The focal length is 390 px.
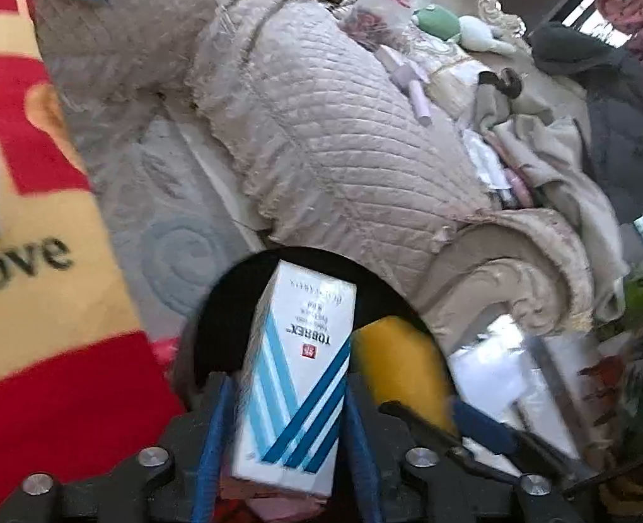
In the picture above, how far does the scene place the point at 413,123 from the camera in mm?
741

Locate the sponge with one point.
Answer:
(401, 366)

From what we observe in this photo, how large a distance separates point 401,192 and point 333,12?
2.701ft

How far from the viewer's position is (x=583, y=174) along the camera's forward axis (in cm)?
87.8

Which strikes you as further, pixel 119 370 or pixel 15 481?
pixel 119 370

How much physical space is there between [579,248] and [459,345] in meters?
0.315

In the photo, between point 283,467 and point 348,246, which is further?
point 348,246

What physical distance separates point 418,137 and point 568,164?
0.478 meters

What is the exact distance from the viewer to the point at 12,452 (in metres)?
0.092

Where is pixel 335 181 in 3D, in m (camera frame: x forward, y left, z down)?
(0.737, -0.028, -0.154)

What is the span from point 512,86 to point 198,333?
1.089 meters

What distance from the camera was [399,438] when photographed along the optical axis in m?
0.086

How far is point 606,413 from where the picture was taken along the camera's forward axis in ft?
5.274

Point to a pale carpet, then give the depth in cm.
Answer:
(164, 209), 83.5 cm

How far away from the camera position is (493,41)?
1.043 metres

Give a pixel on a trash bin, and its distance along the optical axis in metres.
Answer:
[221, 310], 0.213 metres

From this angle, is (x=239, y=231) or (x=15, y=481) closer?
(x=15, y=481)

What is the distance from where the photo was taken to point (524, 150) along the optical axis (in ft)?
2.815

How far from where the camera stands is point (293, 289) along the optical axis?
119 mm

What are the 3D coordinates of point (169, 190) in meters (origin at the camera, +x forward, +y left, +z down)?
(0.873, 0.359, -0.176)
